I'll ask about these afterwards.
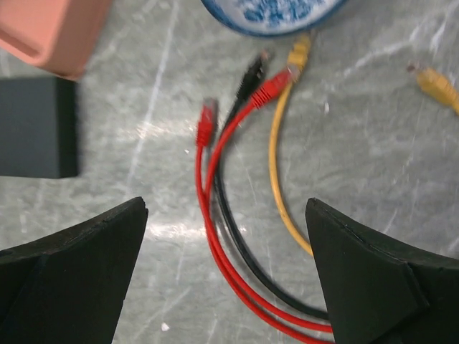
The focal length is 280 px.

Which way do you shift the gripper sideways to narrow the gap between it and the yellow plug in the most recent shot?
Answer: right
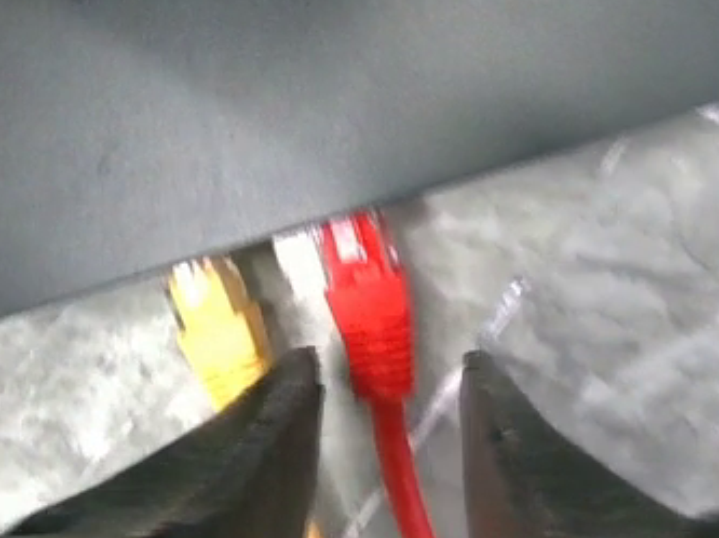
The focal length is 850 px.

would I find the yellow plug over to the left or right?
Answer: left
